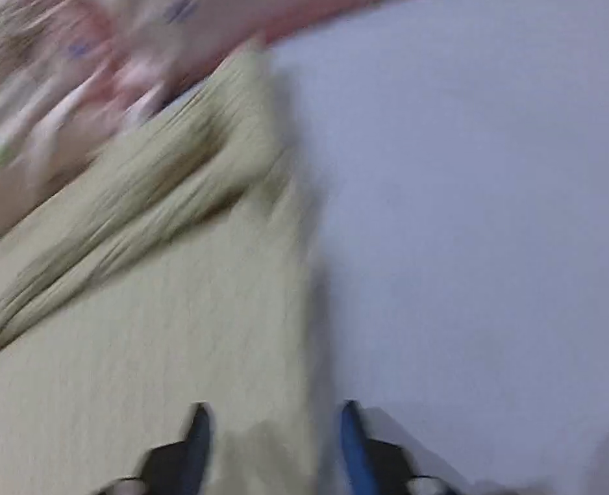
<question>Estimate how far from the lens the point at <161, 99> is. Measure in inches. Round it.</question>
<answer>about 12 inches</answer>
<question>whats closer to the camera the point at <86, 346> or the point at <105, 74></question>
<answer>the point at <86, 346></answer>
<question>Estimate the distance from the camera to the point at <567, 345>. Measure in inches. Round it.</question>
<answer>about 4 inches</answer>
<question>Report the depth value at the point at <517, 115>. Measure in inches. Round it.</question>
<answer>about 6 inches</answer>
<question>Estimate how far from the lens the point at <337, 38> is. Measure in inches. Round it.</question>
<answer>about 10 inches</answer>
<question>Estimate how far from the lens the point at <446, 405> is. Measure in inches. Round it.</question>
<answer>about 4 inches</answer>
